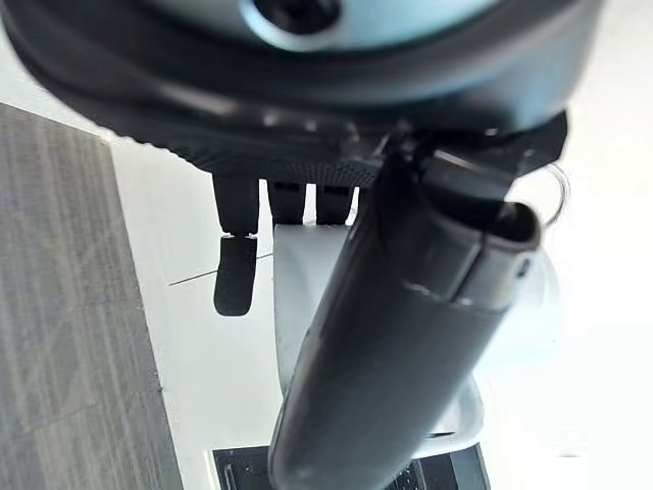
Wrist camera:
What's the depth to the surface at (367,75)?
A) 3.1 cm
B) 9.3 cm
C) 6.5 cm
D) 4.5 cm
D

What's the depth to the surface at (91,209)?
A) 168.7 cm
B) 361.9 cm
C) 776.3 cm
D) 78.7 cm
D

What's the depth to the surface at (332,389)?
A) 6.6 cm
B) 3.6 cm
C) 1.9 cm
A

